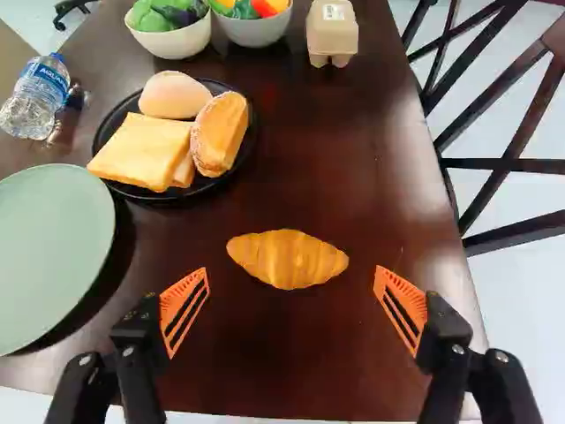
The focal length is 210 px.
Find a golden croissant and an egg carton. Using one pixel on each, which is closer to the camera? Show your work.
Golden croissant: pixel (288, 259), depth ≈ 22.6 cm
Egg carton: pixel (332, 31), depth ≈ 37.5 cm
Comparison: 22.6 < 37.5
Closer: golden croissant
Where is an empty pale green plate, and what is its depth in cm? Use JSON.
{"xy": [48, 252], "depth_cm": 26.3}
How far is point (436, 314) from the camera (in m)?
0.12
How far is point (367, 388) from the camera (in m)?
0.22
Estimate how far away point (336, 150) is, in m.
0.34
